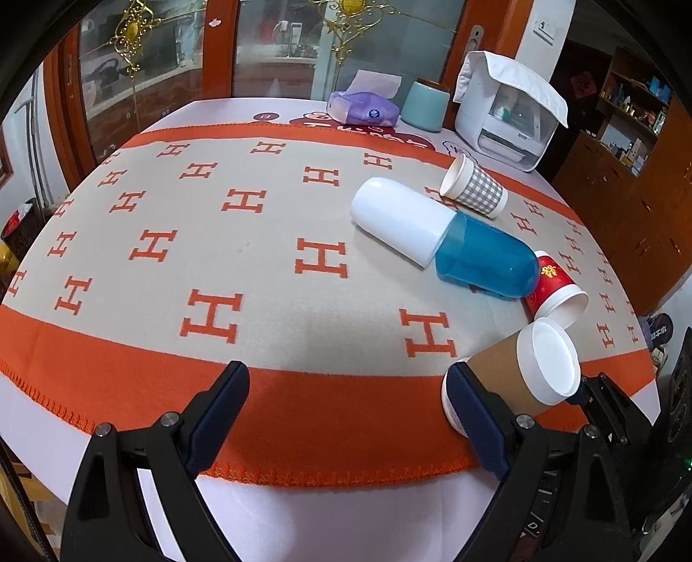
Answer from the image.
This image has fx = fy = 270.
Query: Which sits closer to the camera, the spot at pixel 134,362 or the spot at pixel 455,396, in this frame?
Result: The spot at pixel 455,396.
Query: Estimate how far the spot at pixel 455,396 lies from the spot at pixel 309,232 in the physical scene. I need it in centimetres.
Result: 20.2 cm.
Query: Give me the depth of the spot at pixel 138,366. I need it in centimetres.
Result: 14.6 cm.
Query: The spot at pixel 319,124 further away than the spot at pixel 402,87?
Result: Nope.
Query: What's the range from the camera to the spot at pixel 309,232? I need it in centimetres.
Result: 25.5 cm.
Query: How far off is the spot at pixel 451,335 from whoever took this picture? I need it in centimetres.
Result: 21.3 cm.
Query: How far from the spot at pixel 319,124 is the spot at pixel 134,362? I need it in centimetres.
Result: 51.0 cm.
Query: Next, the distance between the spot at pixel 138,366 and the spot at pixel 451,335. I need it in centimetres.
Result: 25.2 cm.
